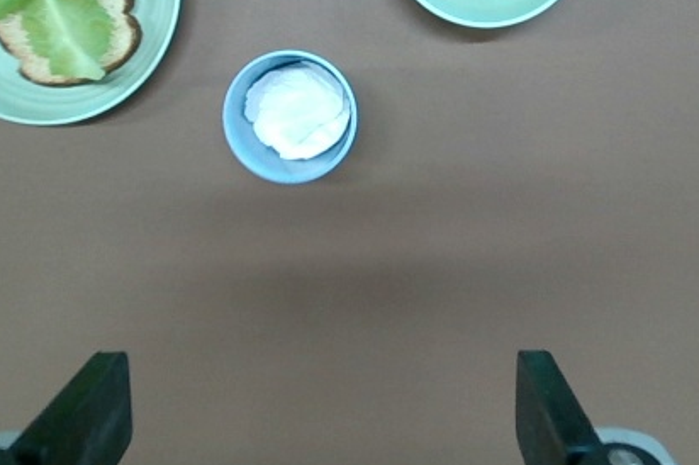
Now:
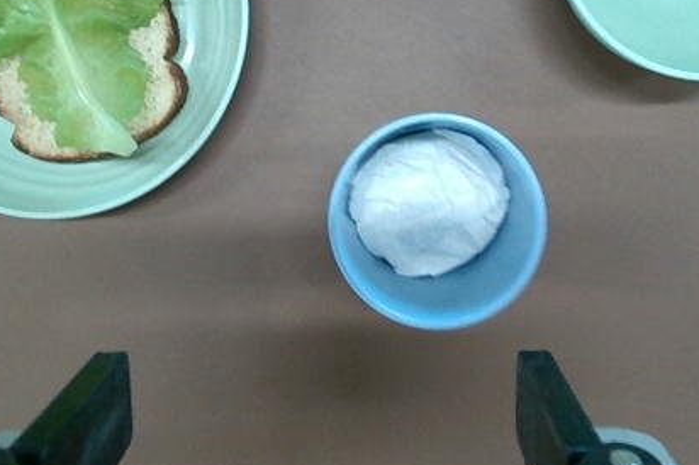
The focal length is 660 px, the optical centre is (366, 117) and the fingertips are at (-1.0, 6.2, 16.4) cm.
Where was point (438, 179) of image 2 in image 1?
[307, 94]
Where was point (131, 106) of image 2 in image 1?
[100, 46]
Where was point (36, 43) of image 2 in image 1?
[32, 3]
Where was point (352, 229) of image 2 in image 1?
[248, 128]
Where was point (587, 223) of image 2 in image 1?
[424, 127]
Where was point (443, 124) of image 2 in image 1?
[305, 58]
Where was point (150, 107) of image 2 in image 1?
[114, 47]
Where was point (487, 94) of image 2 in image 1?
[353, 36]
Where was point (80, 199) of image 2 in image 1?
[68, 111]
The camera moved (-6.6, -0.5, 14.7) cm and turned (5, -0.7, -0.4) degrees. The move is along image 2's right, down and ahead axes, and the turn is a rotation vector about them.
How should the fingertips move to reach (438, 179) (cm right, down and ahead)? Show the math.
Match in image 1: (307, 94)
Lens distortion: small
With the camera's turn undone = (307, 94) rotated by (-5, 0.7, 0.4) degrees = (315, 151)
Parallax in x = 315 - 438 = -123 px
Pixels from centre = 315 - 366 = -51 px
Depth = (focal length * move right - pixels from centre * move ahead) / parallax = (660 * (-6.6) - (-51) * 14.7) / (-123) = (-4356 - (-749.7)) / (-123) = -3606.3 / (-123) = 29.3 cm
Right of the camera = (x - centre x) * depth / focal length = (438 - 366) * 29.3 / 660 = 3.2 cm
Down from the camera = (y - centre y) * depth / focal length = (179 - 117) * 29.3 / 660 = 2.8 cm
Offset = (right, down, depth) - fingertips = (3.2, 2.8, 29.3) - (-1.0, 6.2, 16.4) = (4.2, -3.4, 12.9) cm
Between the fingers? no
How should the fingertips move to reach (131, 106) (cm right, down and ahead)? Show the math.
Match in image 1: (100, 46)
Lens distortion: small
With the camera's turn undone = (100, 46) rotated by (-5, 0.7, 0.4) degrees = (111, 102)
Parallax in x = 111 - 131 = -20 px
Pixels from centre = 111 - 366 = -255 px
Depth = (focal length * move right - pixels from centre * move ahead) / parallax = (660 * (-6.6) - (-255) * 14.7) / (-20) = (-4356 - (-3748.5)) / (-20) = -607.5 / (-20) = 30.4 cm
Right of the camera = (x - centre x) * depth / focal length = (131 - 366) * 30.4 / 660 = -10.8 cm
Down from the camera = (y - centre y) * depth / focal length = (106 - 117) * 30.4 / 660 = -0.5 cm
Offset = (right, down, depth) - fingertips = (-10.8, -0.5, 30.4) - (-1.0, 6.2, 16.4) = (-9.8, -6.7, 14.0) cm
Between the fingers? no
